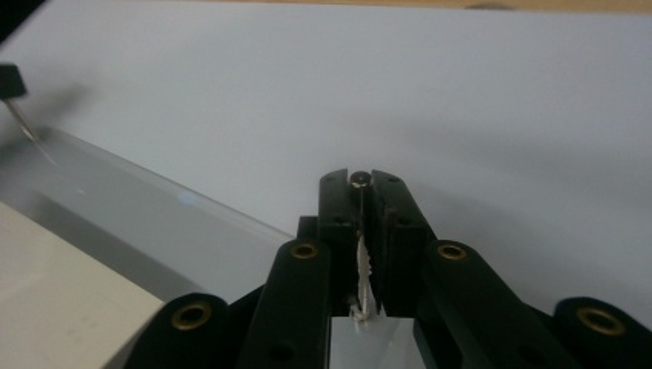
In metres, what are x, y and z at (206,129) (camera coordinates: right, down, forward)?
(-0.077, -0.035, 0.216)

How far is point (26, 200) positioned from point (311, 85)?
23.1cm

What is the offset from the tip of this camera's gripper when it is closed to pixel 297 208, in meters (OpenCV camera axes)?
(-0.023, 0.005, 0.054)

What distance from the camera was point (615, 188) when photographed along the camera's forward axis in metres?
0.124

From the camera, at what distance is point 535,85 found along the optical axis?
0.154 m

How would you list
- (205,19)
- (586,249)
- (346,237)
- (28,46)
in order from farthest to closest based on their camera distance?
(28,46) → (205,19) → (586,249) → (346,237)

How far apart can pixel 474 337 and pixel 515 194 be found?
10.4 centimetres

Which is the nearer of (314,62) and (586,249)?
(586,249)

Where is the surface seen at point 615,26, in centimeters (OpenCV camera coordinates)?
(13.4, -7.3, 15.4)

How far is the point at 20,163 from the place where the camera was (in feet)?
0.904

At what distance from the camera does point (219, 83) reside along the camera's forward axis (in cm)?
23.5

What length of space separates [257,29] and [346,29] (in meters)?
0.075

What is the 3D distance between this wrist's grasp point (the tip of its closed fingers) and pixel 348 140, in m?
0.069

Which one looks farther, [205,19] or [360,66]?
[205,19]

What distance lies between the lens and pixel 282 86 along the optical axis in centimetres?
21.1

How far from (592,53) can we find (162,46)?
30.3 centimetres

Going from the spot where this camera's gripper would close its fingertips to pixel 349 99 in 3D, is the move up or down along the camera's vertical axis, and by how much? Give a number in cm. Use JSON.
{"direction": "up", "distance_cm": 5.4}

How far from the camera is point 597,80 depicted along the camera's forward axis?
0.477 ft

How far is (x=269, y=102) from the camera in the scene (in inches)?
8.20

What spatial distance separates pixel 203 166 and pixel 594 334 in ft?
0.630

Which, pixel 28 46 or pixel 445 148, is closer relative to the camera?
pixel 445 148

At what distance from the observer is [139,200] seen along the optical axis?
0.207 m

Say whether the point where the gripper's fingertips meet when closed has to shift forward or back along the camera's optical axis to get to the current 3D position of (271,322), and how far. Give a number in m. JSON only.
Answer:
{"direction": "back", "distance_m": 0.059}

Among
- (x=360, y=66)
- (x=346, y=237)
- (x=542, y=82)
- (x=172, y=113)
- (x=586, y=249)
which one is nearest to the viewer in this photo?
(x=346, y=237)

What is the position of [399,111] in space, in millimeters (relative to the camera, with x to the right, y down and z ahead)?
(38, -38, 173)

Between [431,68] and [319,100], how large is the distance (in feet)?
0.210

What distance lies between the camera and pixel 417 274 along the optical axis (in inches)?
2.98
